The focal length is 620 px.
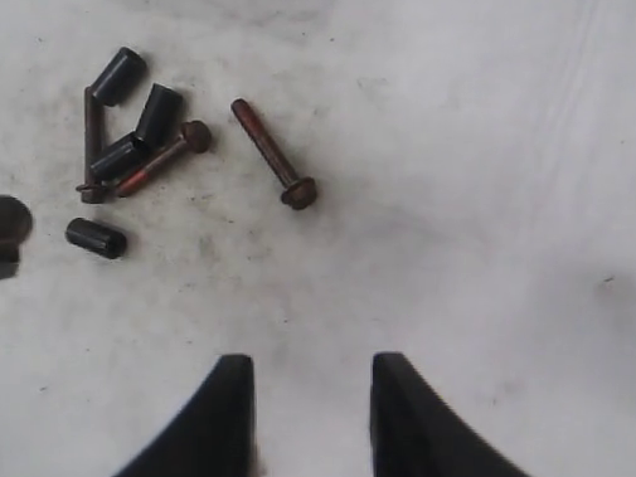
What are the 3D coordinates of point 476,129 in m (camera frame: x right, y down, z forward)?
(0.077, -0.053, 0.302)

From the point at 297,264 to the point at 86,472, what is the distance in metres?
0.199

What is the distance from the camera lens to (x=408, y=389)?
10.1 centimetres

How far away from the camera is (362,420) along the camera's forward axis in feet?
1.059

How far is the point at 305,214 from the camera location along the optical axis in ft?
1.107

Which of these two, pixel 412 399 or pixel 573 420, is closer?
pixel 412 399

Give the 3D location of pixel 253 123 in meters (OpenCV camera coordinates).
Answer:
(-0.036, -0.064, 0.342)

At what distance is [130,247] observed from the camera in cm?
38.5

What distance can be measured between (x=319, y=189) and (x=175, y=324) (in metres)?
0.121

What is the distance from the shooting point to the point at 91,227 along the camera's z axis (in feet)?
1.247

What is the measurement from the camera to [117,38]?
0.391 m

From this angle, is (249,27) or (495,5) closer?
(495,5)

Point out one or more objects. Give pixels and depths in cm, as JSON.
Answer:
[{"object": "bolt", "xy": [276, 155], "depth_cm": 33.5}, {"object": "lone sleeve", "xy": [96, 237], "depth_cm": 37.6}]

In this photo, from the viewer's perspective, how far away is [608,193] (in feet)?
0.912

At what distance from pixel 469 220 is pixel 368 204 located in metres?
0.052

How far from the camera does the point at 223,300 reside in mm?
358

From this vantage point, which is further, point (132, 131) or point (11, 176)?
point (11, 176)

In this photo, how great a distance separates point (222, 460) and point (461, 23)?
0.273 metres
